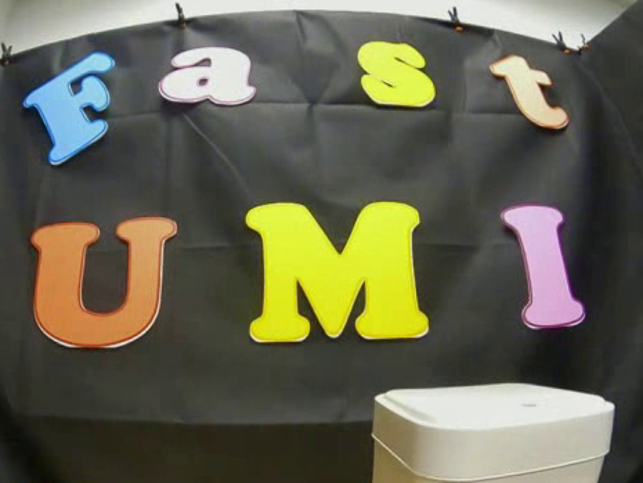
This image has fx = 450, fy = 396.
Tell me the distance from the viewpoint to point (111, 332). (in mm)
Answer:
723
Tell me which of point (284, 378) and point (421, 278) sits nearer to the lens.
Answer:
point (284, 378)
Compare the depth of point (335, 271) and point (125, 357). Which is farther?
Answer:
point (335, 271)
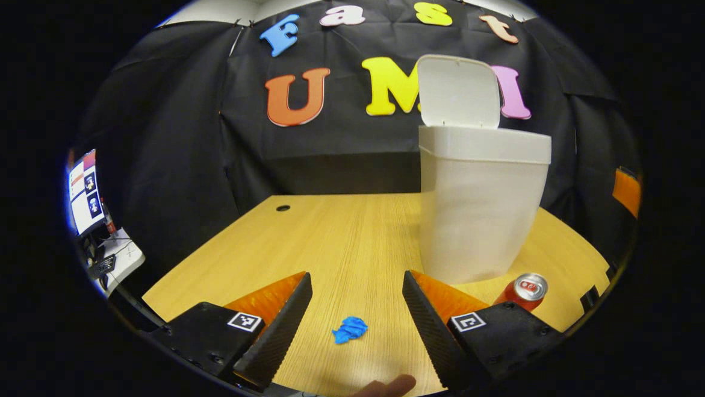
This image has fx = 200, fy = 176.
Tell me the distance from the viewpoint to the small crumpled blue paper near (349, 328). (in mm)
Answer:
204
Tell me which of the wooden desk near (351, 241) and the white bin near (481, 204) sits nearer to the lens.
Answer:
white bin
Compare the depth of point (417, 312) and point (462, 167). Which is farther?
Answer:
point (462, 167)
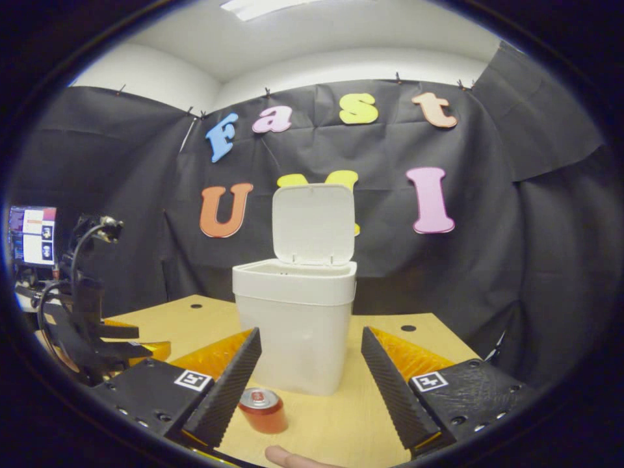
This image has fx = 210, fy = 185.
Tell me the distance from the viewpoint to the bin near (294, 322). (in mm)
Answer:
285
Tell me which of point (364, 364) and point (138, 233) sits nearer to the lens.
Answer:
point (364, 364)
Compare the depth of point (213, 322) and point (383, 174). Which is farther?
Answer:
point (383, 174)
